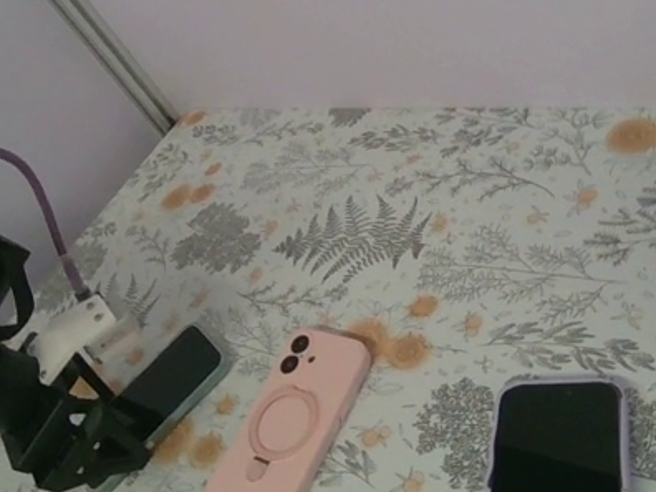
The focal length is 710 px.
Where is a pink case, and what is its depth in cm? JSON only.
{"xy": [257, 486], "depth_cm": 48.2}
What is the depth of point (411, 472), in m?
0.446
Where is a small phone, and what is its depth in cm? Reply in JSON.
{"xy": [560, 477], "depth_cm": 38.6}
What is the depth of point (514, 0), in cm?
55.4
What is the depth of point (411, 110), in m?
0.720
